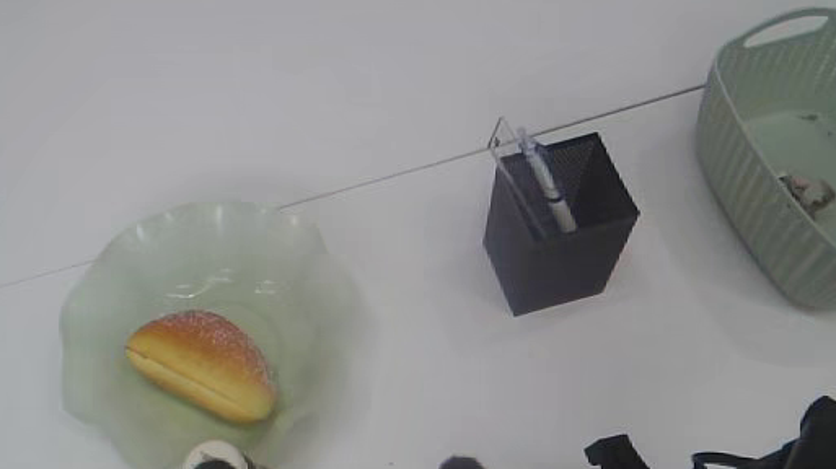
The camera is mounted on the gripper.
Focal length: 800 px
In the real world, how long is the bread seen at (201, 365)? About 11 centimeters.
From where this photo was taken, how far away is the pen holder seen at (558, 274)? About 56 centimeters.
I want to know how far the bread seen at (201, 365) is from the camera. About 55 centimeters.
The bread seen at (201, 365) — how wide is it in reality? About 6 centimeters.
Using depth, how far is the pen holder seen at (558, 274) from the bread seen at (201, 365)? About 26 centimeters.
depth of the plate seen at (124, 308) About 61 centimeters.
